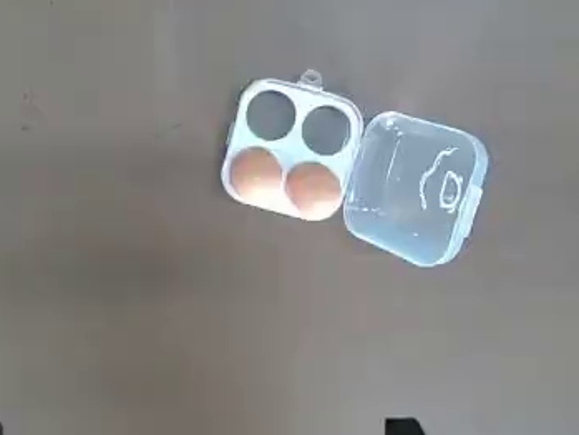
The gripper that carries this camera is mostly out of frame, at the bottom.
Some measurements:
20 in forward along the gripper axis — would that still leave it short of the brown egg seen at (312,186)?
no
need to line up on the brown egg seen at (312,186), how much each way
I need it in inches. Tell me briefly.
Go 2.7 in to the right and 0.9 in up.
